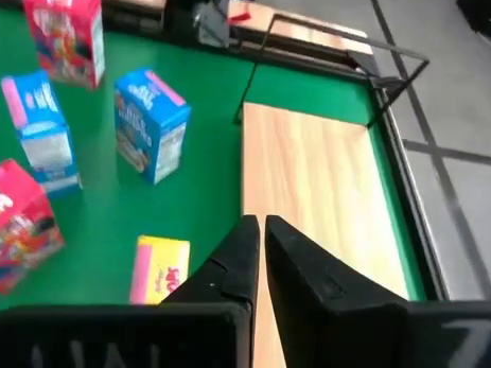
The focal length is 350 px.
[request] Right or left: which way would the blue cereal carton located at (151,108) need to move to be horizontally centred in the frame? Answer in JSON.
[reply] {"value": "right"}
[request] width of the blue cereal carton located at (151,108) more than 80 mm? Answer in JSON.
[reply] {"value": true}
